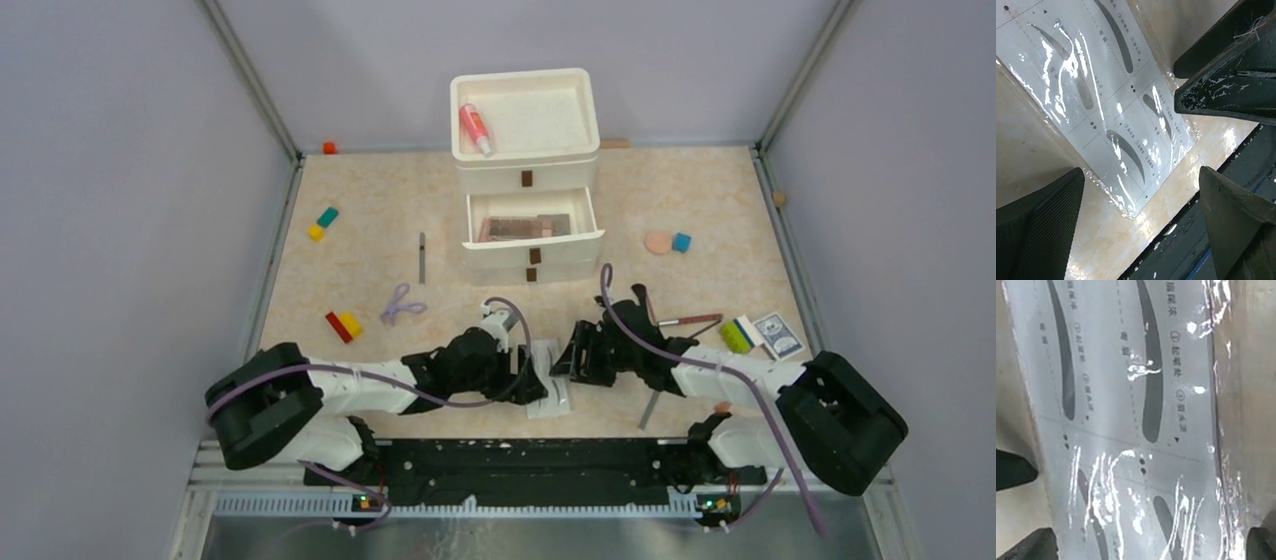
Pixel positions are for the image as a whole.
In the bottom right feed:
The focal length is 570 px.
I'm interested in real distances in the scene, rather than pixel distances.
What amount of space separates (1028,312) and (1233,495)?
0.087 m

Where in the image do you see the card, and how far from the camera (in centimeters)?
(1137, 379), 15.7 centimeters

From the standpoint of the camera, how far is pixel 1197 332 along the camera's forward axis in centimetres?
13.7

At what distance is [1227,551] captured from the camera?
156mm

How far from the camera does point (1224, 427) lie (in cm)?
14.1

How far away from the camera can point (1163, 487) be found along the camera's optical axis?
166 mm

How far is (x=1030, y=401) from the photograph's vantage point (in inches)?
7.83

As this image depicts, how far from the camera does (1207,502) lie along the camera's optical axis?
155 millimetres

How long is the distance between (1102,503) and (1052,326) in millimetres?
61

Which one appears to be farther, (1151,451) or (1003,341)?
(1003,341)

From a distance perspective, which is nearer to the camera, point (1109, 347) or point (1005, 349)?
point (1109, 347)

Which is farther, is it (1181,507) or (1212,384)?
(1181,507)

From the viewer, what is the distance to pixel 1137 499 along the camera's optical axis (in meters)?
0.177

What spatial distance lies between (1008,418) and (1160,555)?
0.081 m

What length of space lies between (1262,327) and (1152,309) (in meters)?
0.032

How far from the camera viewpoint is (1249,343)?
0.418 feet

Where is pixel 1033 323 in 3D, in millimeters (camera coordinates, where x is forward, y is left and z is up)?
(180, 32, 30)

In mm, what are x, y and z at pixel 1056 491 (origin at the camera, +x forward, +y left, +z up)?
(210, 29, -27)
